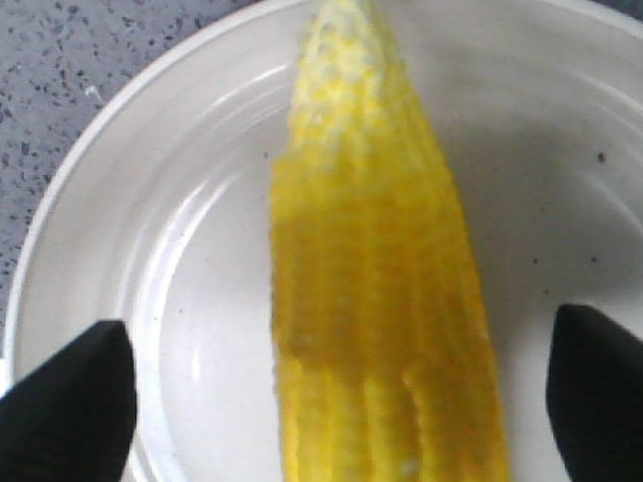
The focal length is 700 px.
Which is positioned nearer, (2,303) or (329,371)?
(329,371)

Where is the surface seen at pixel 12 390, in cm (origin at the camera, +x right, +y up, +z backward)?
(-4.0, -1.9, -9.5)

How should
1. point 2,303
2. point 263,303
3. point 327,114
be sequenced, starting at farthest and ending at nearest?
point 2,303, point 263,303, point 327,114

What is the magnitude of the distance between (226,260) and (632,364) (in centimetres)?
11.8

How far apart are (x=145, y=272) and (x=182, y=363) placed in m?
0.028

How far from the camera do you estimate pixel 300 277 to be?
5.09 inches

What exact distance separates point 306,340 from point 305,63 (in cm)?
5.6

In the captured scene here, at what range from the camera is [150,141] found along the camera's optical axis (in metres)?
0.177

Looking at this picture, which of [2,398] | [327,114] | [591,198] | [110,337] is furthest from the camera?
[591,198]

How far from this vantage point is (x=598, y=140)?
161 millimetres

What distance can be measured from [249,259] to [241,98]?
1.75 inches

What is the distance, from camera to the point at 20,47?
20.0cm

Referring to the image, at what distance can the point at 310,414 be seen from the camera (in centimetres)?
13.0

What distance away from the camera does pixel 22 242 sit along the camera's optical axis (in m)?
0.216

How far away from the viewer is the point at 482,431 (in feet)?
0.429

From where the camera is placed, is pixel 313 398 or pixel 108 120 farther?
pixel 108 120

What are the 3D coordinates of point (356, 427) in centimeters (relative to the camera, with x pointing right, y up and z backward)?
(0.6, -3.2, -12.6)

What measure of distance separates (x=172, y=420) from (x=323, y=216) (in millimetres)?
102

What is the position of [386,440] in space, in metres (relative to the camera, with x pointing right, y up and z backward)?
(0.011, -0.034, -0.125)

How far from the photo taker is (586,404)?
10.5 centimetres

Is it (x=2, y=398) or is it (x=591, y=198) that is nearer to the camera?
(x=2, y=398)

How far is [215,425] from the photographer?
20.2 cm

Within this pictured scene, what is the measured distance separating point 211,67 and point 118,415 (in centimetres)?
8.8
